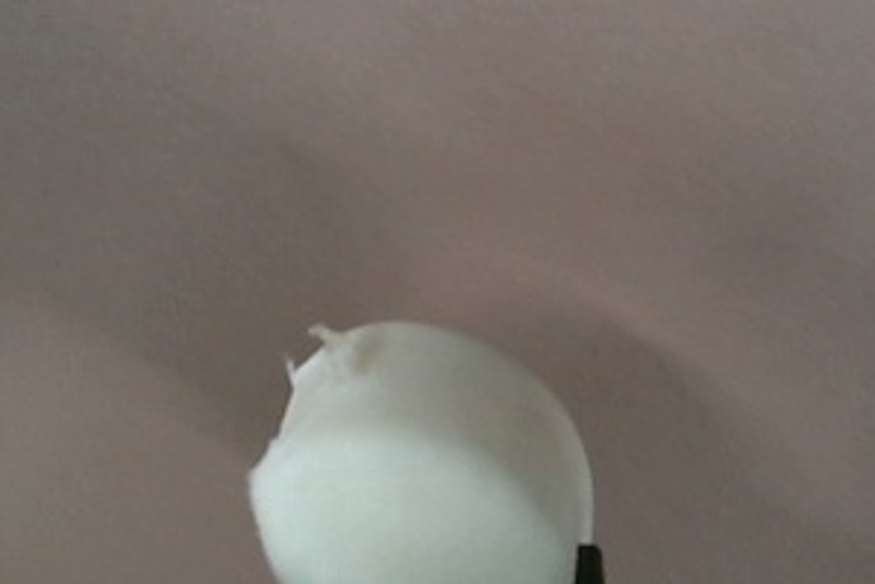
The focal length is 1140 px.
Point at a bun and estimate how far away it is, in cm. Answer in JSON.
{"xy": [421, 564], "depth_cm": 13.3}
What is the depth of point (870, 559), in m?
0.222
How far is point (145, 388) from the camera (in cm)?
22.4
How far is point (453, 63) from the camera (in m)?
0.203
